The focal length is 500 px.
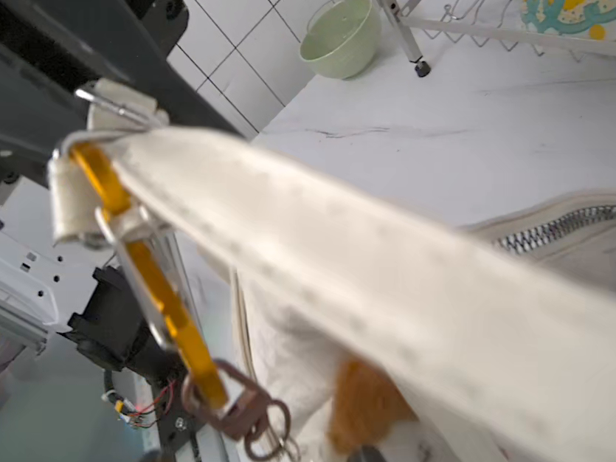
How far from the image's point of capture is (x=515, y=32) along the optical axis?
418 millimetres

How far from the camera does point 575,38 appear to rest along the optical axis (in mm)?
376

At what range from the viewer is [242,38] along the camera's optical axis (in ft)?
2.38

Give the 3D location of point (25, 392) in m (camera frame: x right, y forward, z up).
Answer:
(-0.445, 0.752, -0.234)

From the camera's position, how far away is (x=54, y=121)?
0.311 ft

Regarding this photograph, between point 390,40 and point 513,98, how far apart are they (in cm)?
23.0

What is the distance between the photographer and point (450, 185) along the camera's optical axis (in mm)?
484

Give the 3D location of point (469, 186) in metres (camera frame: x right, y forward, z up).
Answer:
(0.145, 0.470, 0.040)

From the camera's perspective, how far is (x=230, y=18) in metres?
0.70

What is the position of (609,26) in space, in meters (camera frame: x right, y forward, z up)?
(0.223, 0.385, 0.144)

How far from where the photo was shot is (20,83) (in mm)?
93

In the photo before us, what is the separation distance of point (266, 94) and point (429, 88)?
303 millimetres

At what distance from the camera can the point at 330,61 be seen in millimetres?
630

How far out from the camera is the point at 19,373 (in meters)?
0.80
